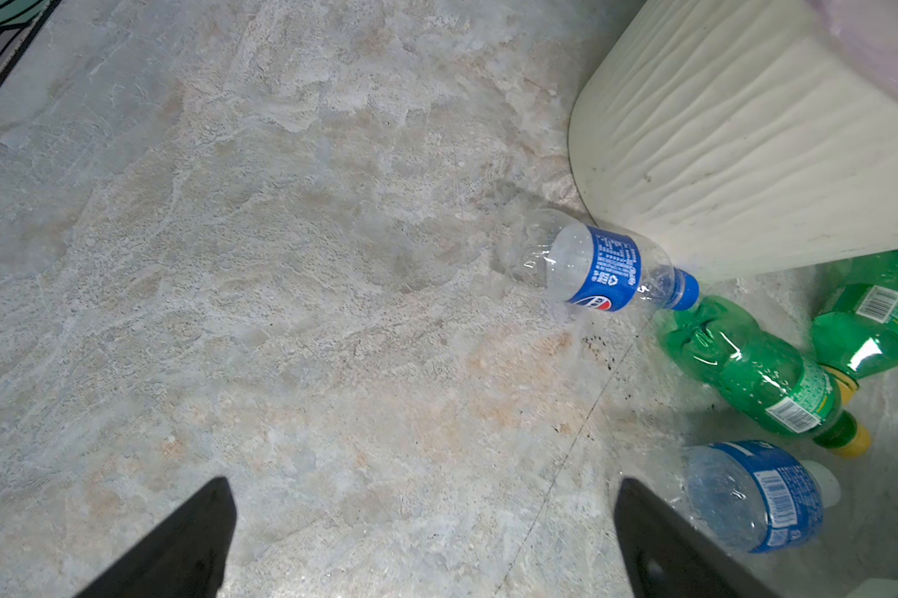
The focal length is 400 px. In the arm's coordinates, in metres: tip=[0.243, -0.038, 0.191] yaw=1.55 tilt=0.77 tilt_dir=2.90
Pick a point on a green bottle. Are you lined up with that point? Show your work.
Green bottle: pixel (771, 383)
Spot straight below the gripper: (362, 427)
Error right in the image ≈ 0.286 m
Error up in the image ≈ 0.027 m
Image right, in the arm's axes = (cos(yaw), sin(yaw)) = (cos(1.55), sin(1.55)) = (0.021, 1.000)
Image up, in the arm's axes = (-sin(yaw), cos(yaw)) = (-1.000, 0.021)
Move = error right · image right + error up · image up = 0.286 · (0.021, 1.000) + 0.027 · (-1.000, 0.021) = (-0.021, 0.287) m
Target = tip + move = (0.243, -0.038) + (-0.021, 0.287) = (0.222, 0.249) m
Distance to move = √((-0.021)² + 0.287²) = 0.288 m
Lined up (within 0.02 m)? 0.288 ≥ 0.02, so no
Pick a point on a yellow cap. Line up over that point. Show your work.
Yellow cap: pixel (858, 447)
Spot straight below the gripper: (362, 427)
Error right in the image ≈ 0.371 m
Error up in the image ≈ -0.016 m
Image right, in the arm's axes = (cos(yaw), sin(yaw)) = (cos(1.55), sin(1.55)) = (0.021, 1.000)
Image up, in the arm's axes = (-sin(yaw), cos(yaw)) = (-1.000, 0.021)
Move = error right · image right + error up · image up = 0.371 · (0.021, 1.000) + (-0.016) · (-1.000, 0.021) = (0.024, 0.371) m
Target = tip + move = (0.243, -0.038) + (0.024, 0.371) = (0.267, 0.333) m
Distance to move = √(0.024² + 0.371²) = 0.372 m
Lined up before the move (within 0.02 m)? 0.372 ≥ 0.02, so no
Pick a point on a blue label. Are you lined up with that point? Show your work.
Blue label: pixel (795, 511)
Spot straight below the gripper: (362, 427)
Error right in the image ≈ 0.273 m
Error up in the image ≈ -0.047 m
Image right, in the arm's axes = (cos(yaw), sin(yaw)) = (cos(1.55), sin(1.55)) = (0.021, 1.000)
Image up, in the arm's axes = (-sin(yaw), cos(yaw)) = (-1.000, 0.021)
Move = error right · image right + error up · image up = 0.273 · (0.021, 1.000) + (-0.047) · (-1.000, 0.021) = (0.053, 0.272) m
Target = tip + move = (0.243, -0.038) + (0.053, 0.272) = (0.296, 0.234) m
Distance to move = √(0.053² + 0.272²) = 0.277 m
Lined up (within 0.02 m)? 0.277 ≥ 0.02, so no
